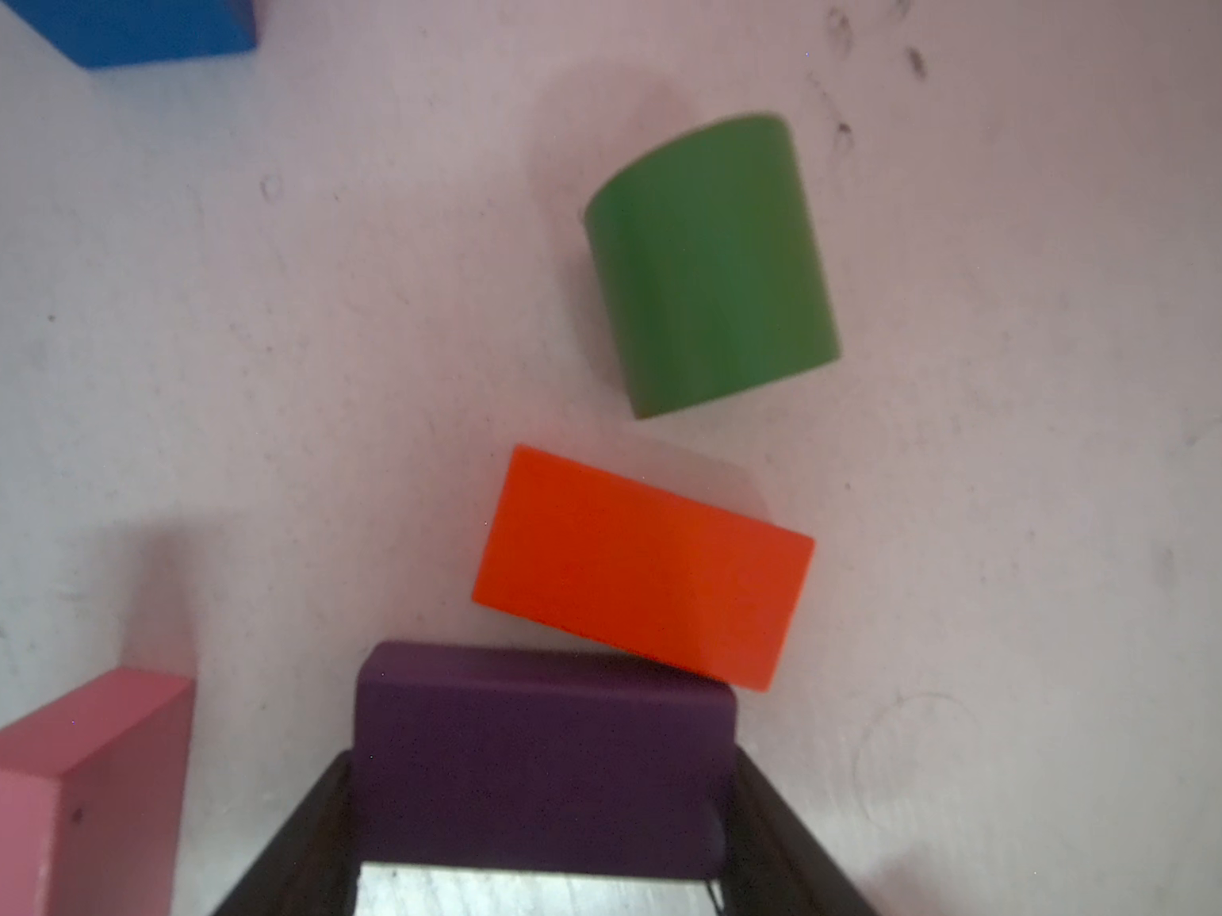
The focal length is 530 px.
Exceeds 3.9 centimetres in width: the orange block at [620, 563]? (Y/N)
N
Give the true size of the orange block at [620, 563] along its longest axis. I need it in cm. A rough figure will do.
5
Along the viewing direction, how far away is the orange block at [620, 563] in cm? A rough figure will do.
9
